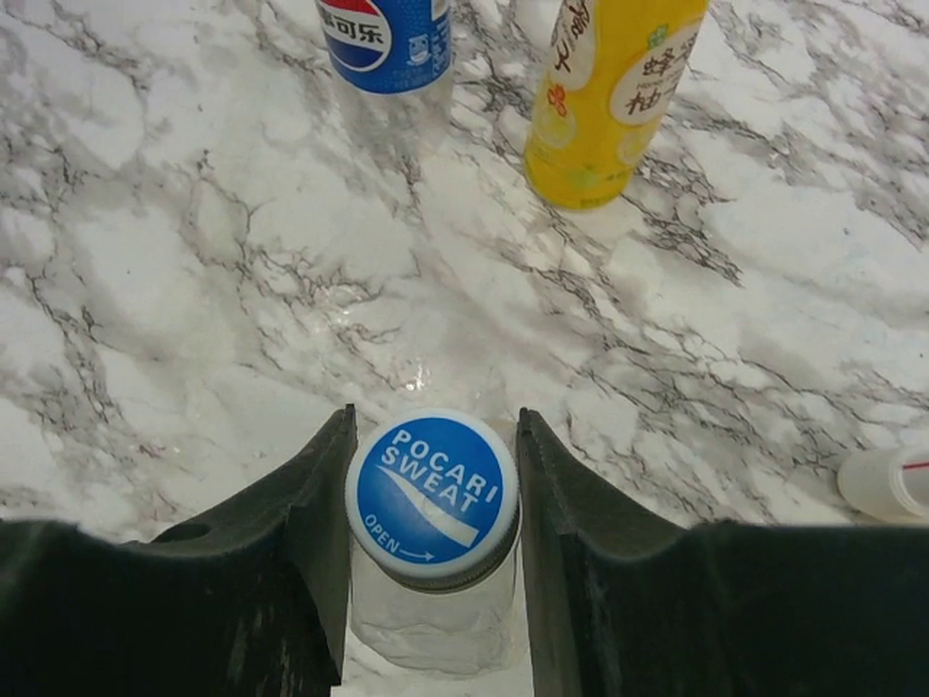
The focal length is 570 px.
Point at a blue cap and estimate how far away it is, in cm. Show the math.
Position in the image: (430, 482)
Endpoints: (431, 410), (431, 587)
Span in pixels = 587 - 410 = 177 px
Actual span ≈ 3.0 cm
Depth = focal length · actual span / span in pixels = 570 · 3.0 / 177 = 9.7 cm
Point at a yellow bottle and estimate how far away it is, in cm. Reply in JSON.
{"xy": [617, 61], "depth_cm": 23.5}
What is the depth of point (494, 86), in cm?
37.4
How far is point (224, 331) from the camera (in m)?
0.326
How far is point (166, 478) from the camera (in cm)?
30.5
